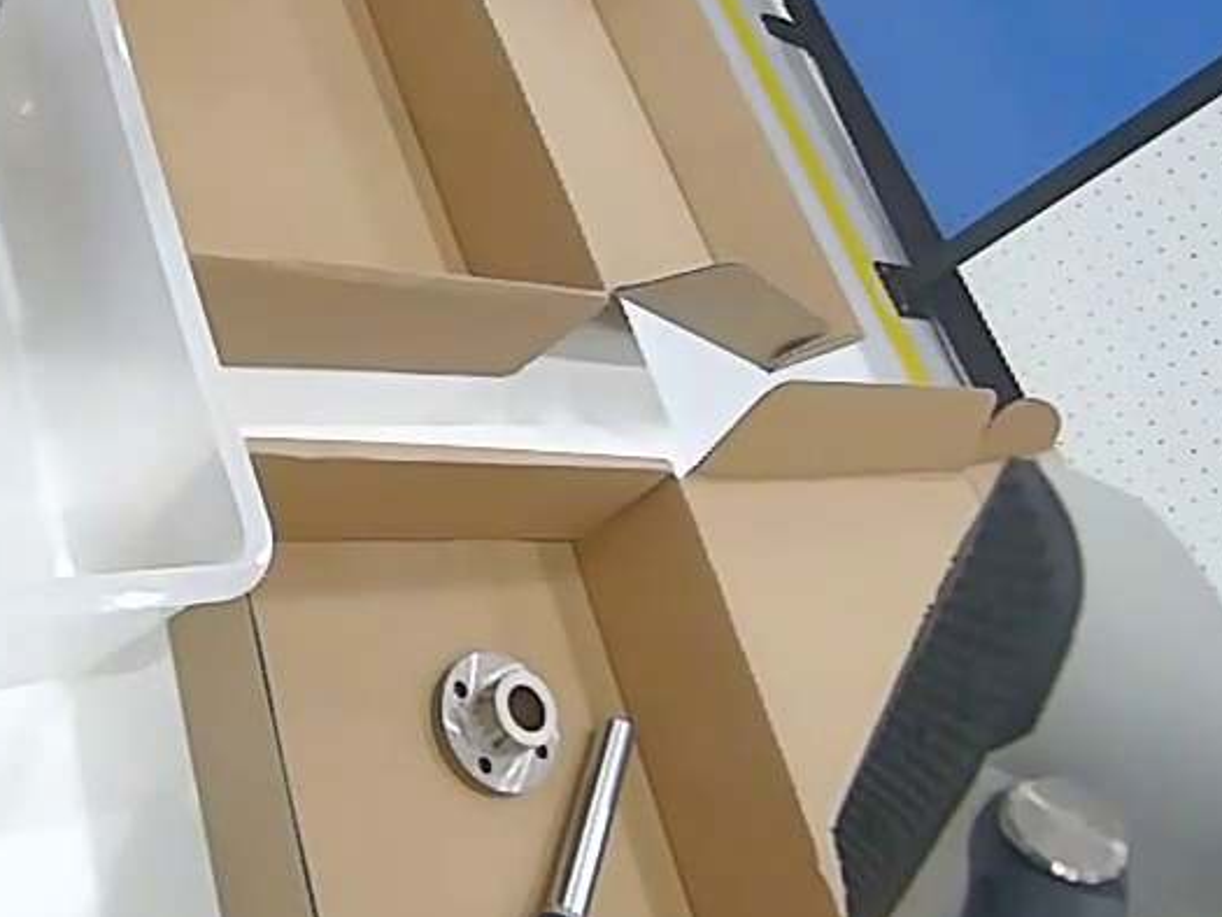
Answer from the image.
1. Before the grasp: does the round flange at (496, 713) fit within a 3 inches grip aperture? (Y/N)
Y
